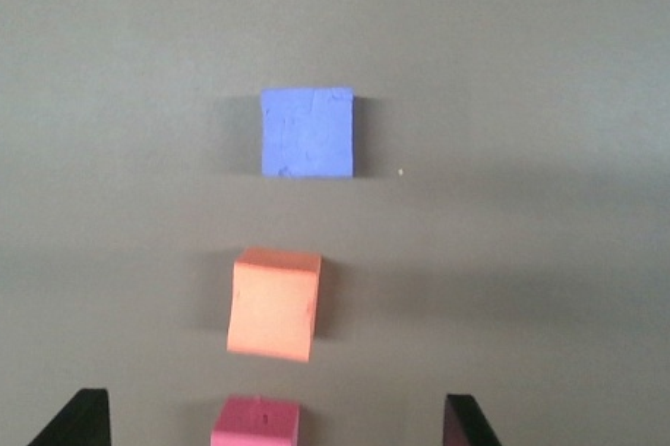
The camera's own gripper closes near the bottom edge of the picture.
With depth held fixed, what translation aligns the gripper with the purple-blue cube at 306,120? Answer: 0.5 centimeters right, 10.3 centimeters up.
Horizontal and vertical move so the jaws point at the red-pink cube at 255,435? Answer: 3.3 centimeters left, 12.4 centimeters down.
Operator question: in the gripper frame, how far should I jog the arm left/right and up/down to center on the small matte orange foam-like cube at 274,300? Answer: 1.7 centimeters left, 2.0 centimeters down.
